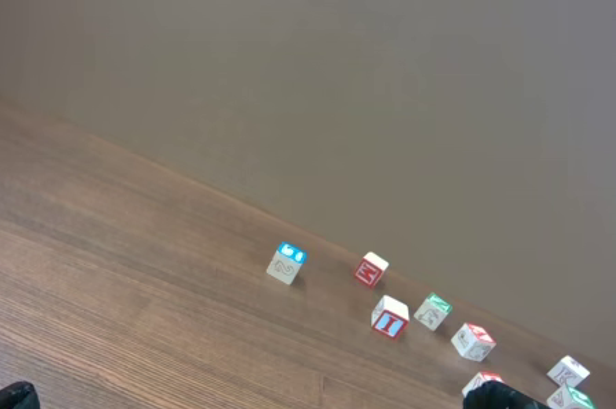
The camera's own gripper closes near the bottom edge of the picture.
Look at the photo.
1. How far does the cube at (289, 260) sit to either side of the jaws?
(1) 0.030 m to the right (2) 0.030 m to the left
1
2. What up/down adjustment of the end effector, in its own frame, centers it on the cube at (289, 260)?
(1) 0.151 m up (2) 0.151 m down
2
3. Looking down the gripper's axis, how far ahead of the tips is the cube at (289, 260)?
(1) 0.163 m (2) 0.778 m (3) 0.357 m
3
